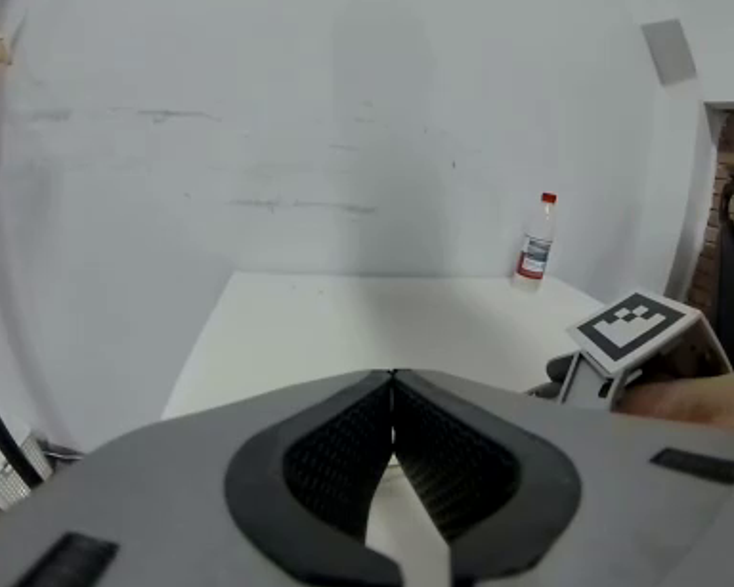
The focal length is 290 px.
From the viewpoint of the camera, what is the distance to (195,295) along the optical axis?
570mm

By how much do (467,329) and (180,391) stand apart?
400 mm

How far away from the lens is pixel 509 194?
0.611 metres

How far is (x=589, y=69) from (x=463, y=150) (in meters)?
0.502

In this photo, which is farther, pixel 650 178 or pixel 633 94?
pixel 650 178

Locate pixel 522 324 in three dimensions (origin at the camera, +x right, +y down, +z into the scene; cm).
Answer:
(27.8, 6.5, 48.9)

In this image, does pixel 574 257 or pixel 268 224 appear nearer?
pixel 268 224

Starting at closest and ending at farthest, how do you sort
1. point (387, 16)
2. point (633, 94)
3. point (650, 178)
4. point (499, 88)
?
1. point (387, 16)
2. point (499, 88)
3. point (633, 94)
4. point (650, 178)

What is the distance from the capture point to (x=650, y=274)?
85.8cm

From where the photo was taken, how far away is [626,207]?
2.362ft

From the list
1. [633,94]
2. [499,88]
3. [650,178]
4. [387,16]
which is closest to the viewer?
[387,16]

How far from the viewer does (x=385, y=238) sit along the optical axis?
597 millimetres

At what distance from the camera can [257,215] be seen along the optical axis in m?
0.528

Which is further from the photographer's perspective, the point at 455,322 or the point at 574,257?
the point at 574,257

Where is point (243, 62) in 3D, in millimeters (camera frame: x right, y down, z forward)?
(-239, -406, 398)

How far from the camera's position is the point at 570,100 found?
1.752 ft

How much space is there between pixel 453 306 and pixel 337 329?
0.229 meters

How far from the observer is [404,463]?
4.47 inches

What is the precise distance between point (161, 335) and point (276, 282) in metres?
0.313

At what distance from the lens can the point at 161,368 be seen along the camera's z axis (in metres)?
0.620

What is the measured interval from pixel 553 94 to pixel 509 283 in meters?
0.501

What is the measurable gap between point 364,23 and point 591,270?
94.9 centimetres

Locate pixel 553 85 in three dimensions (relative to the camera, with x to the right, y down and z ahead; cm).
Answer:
(47.1, -50.0, 50.9)
